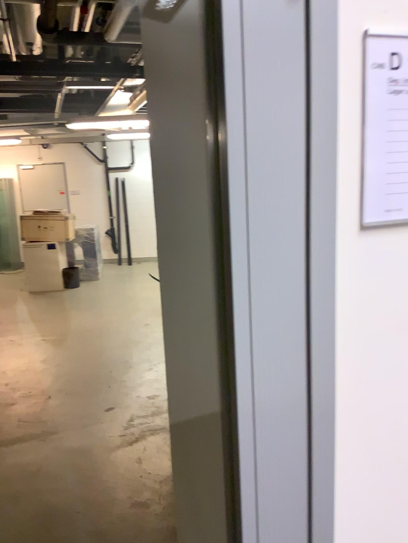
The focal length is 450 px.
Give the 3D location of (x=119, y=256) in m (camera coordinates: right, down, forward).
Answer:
(-0.49, -0.05, 2.66)

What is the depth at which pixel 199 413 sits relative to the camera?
3.51 feet

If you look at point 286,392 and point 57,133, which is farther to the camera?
point 57,133

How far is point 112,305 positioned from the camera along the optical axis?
2682 mm

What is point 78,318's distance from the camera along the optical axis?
8.52 feet

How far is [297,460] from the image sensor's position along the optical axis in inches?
22.2

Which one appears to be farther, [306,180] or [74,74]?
[74,74]

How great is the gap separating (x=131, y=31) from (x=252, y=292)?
2.49 metres

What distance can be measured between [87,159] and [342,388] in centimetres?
223

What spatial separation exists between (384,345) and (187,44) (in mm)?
645

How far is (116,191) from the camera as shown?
2586 millimetres

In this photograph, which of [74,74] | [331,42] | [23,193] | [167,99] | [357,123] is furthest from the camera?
[74,74]

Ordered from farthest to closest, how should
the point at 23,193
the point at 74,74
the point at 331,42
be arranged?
the point at 74,74, the point at 23,193, the point at 331,42

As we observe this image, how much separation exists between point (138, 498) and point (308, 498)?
2.44 metres

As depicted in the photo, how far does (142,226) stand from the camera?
2.69m

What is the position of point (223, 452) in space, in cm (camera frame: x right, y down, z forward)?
(3, 29, 71)

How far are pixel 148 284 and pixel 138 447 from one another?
1.21 metres

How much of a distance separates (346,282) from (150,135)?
0.83 meters

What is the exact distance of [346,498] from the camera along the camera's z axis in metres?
0.62

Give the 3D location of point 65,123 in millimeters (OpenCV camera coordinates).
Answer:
(-740, -770, 2439)

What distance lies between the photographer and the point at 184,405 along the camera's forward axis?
1.21 m

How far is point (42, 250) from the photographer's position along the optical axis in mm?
902

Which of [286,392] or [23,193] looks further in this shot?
[23,193]
